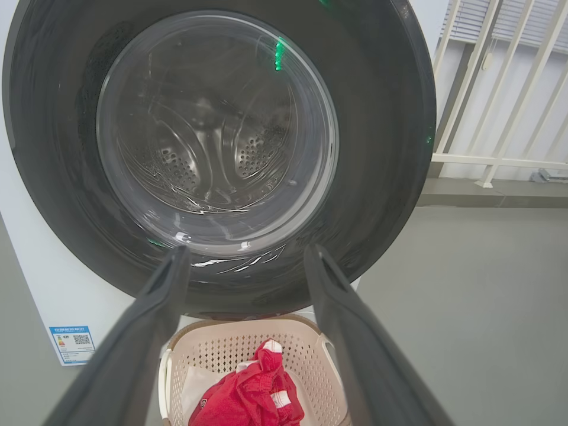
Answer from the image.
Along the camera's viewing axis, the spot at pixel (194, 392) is 515 millimetres out.
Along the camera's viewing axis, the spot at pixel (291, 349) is 603 millimetres out.
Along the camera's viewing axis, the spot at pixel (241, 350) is 588 millimetres out.
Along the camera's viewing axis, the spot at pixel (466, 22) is 1244 millimetres out.
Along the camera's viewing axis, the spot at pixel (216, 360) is 575 millimetres out.
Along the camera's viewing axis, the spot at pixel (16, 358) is 496 millimetres out.
